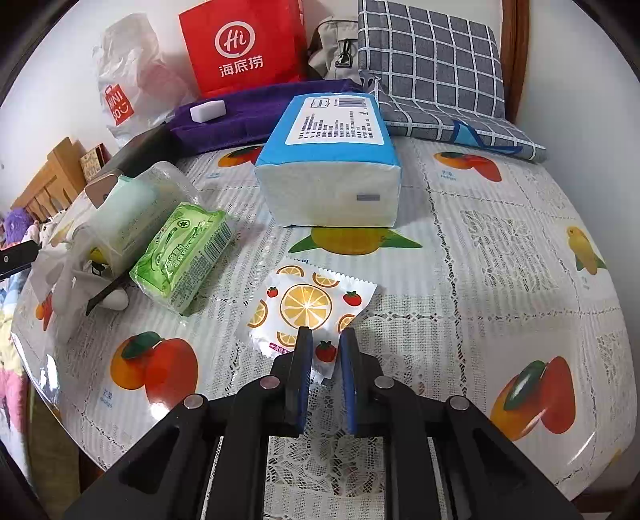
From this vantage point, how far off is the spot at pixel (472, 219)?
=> Approximately 6.8 in.
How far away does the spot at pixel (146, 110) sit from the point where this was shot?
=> 13.0 in, roughly.
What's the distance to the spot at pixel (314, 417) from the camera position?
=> Around 4.2 in.
